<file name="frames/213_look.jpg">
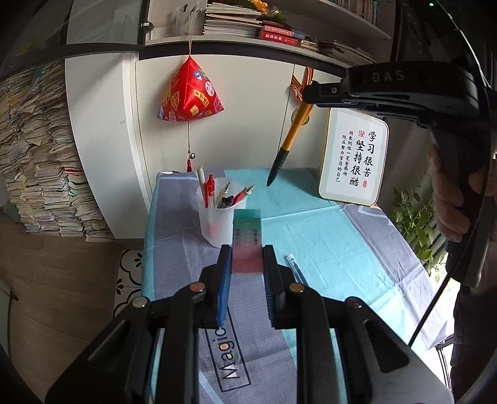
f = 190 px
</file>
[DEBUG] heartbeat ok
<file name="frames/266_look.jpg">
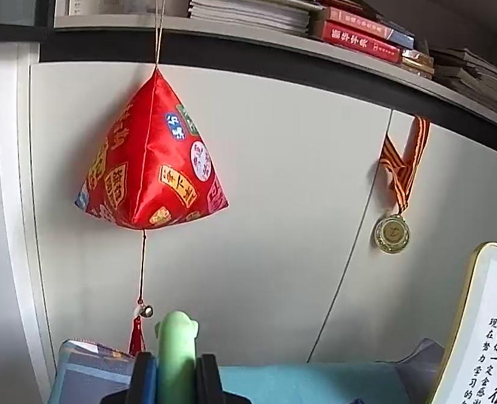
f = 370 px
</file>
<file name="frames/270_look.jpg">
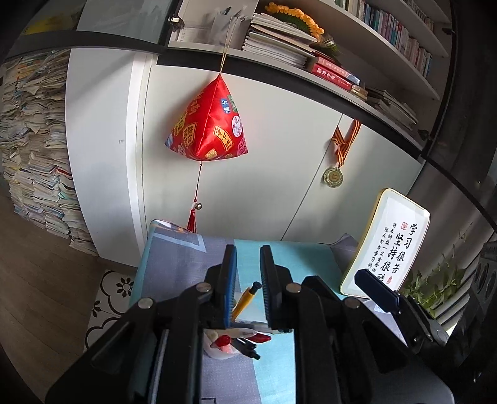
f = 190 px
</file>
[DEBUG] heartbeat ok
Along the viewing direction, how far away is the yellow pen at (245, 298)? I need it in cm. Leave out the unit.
18.5
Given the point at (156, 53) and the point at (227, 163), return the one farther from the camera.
point at (227, 163)
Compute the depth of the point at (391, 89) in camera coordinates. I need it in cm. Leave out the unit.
63.3
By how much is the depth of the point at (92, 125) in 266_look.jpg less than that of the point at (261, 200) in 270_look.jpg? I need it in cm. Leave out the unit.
14.2
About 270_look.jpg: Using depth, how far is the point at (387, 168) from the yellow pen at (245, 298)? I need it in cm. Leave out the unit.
69.3
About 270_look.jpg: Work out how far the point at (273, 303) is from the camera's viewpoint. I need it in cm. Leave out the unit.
7.2
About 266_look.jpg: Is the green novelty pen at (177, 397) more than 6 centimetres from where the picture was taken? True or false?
true
